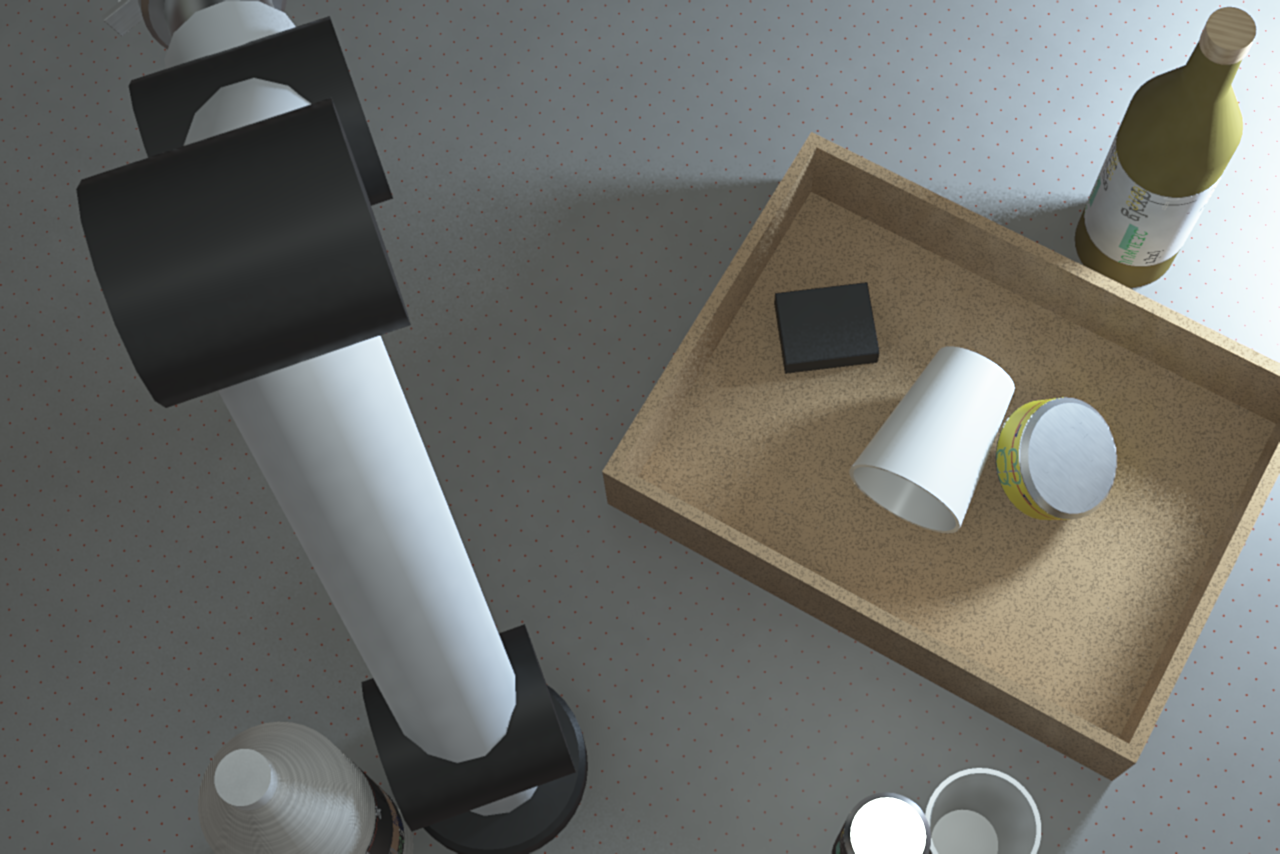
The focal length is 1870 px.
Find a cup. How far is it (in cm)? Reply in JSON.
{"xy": [936, 441], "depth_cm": 126.9}
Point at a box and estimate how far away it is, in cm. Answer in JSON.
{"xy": [826, 327], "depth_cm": 136.5}
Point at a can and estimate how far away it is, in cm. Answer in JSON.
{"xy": [1056, 459], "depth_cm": 128.8}
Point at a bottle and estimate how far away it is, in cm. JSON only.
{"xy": [1167, 158], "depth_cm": 121.4}
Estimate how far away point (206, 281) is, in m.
0.709
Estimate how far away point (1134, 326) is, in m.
1.336
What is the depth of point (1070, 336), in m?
1.378
